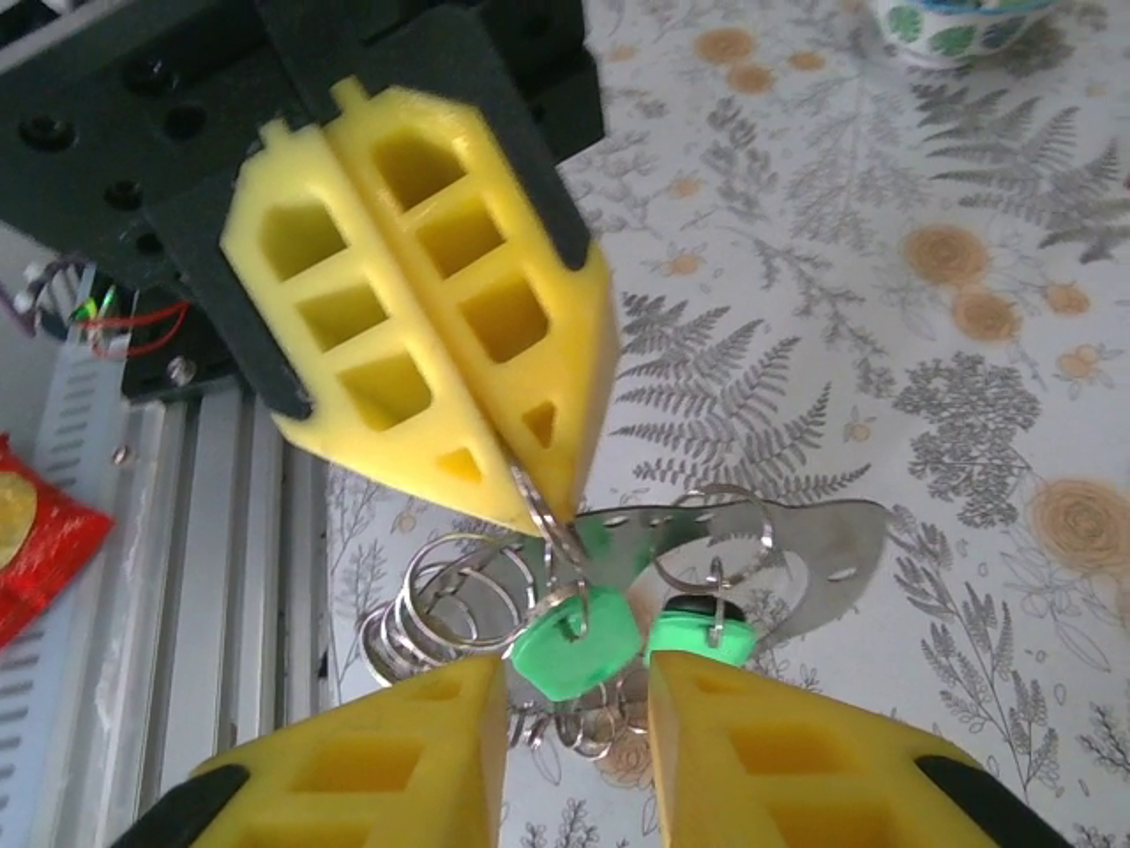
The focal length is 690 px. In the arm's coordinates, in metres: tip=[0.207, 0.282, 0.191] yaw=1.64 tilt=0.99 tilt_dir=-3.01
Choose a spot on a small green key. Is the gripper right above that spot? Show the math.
Small green key: at (562, 663)
Where the gripper would land: (623, 782)
Error right in the picture ≈ -0.004 m
Error up in the picture ≈ 0.006 m
Picture right, in the arm's axes = (cos(yaw), sin(yaw)) = (cos(1.64), sin(1.64)) = (-0.069, 0.998)
Picture up, in the arm's axes = (-sin(yaw), cos(yaw)) = (-0.998, -0.069)
Move = error right × picture right + error up × picture up = -0.004 × (-0.069, 0.998) + 0.006 × (-0.998, -0.069) = (-0.006, -0.004) m
Goal = tip + move = (0.207, 0.282) + (-0.006, -0.004) = (0.201, 0.278) m
Distance to move = √((-0.006)² + (-0.004)²) = 0.007 m
Lined up (within 0.02 m)? 0.007 < 0.02, so yes
